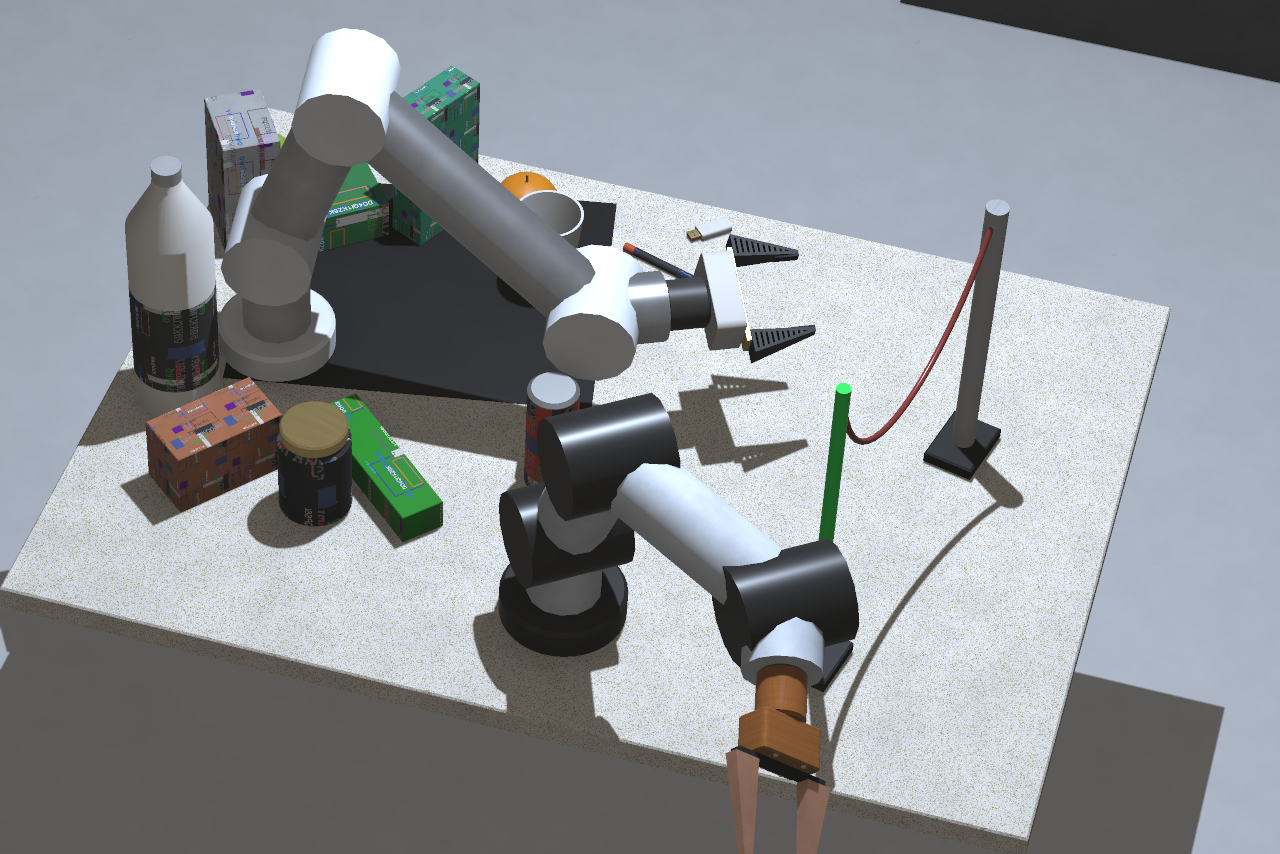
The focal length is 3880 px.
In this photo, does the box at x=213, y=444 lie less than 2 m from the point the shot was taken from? No.
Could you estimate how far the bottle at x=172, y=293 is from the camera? 3.88 m.
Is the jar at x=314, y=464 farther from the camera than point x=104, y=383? No.
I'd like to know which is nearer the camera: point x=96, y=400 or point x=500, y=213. Point x=500, y=213.
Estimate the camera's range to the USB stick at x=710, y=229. 4.24 m.
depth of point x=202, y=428 3.90 m.
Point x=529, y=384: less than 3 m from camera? No.
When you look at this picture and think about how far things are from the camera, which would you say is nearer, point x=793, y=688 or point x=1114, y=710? Point x=793, y=688.
